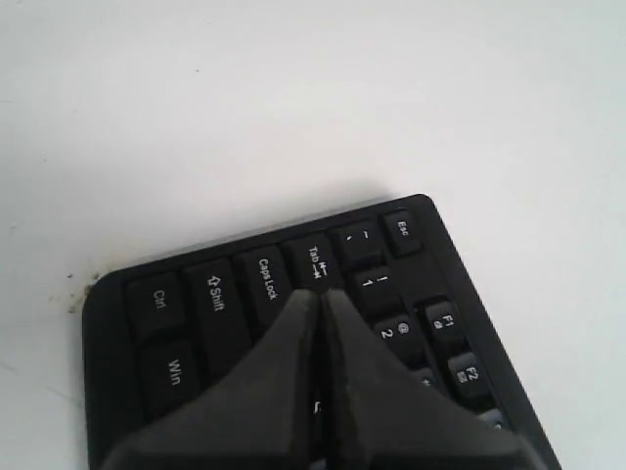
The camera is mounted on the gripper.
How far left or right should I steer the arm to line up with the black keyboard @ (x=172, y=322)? Left by 1.9 in
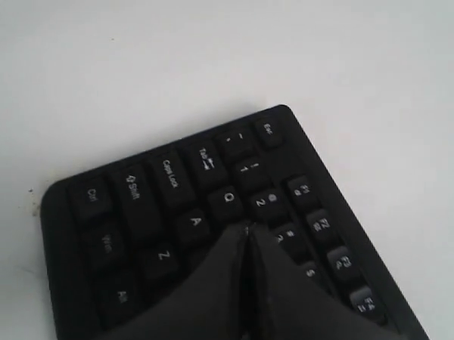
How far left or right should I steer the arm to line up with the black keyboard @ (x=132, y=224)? Left by 2.0 in
